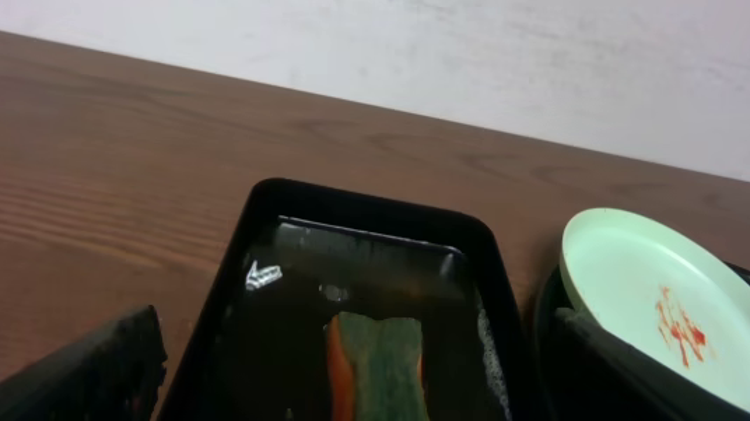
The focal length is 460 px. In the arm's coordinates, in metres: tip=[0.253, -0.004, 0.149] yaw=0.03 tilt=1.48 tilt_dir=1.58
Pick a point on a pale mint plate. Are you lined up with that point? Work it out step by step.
Pale mint plate: at (655, 288)
Where the gripper would land, going straight down: below the picture
Offset right in the picture ~ 0.283 m
Offset up in the picture ~ 0.200 m
Picture right, in the arm's axes = (cos(yaw), sin(yaw)) = (cos(0.03), sin(0.03)) = (1.000, 0.030)
Picture up, in the arm's axes = (-sin(yaw), cos(yaw)) = (-0.030, 1.000)
Move = offset right * picture right + offset up * picture up = 0.283 * (1.000, 0.030) + 0.200 * (-0.030, 1.000) = (0.277, 0.208) m
Goal = tip + move = (0.253, -0.004) + (0.277, 0.208) = (0.530, 0.204) m
Length of the move = sqrt(0.277**2 + 0.208**2) = 0.346 m
Lined up (within 0.02 m)? 0.346 >= 0.02, so no
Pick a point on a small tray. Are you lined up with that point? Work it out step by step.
Small tray: at (336, 251)
Where the gripper would land, going straight down: below the picture
Offset right in the picture ~ 0.021 m
Offset up in the picture ~ 0.204 m
Picture right, in the arm's axes = (cos(yaw), sin(yaw)) = (cos(0.03), sin(0.03)) = (1.000, 0.030)
Picture up, in the arm's axes = (-sin(yaw), cos(yaw)) = (-0.030, 1.000)
Move = offset right * picture right + offset up * picture up = 0.021 * (1.000, 0.030) + 0.204 * (-0.030, 1.000) = (0.015, 0.205) m
Goal = tip + move = (0.253, -0.004) + (0.015, 0.205) = (0.268, 0.201) m
Length of the move = sqrt(0.015**2 + 0.205**2) = 0.206 m
Lined up (within 0.02 m)? 0.206 >= 0.02, so no
